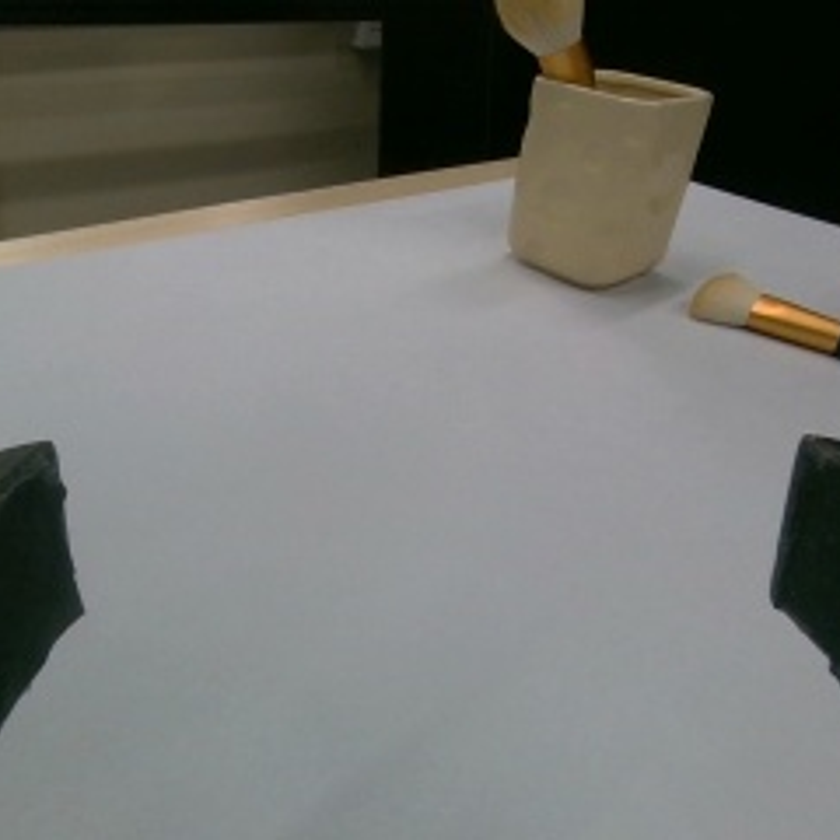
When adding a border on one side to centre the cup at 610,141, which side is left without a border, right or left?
left
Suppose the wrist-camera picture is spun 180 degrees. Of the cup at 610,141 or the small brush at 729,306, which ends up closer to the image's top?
the small brush
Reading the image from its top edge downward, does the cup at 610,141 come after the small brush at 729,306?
no
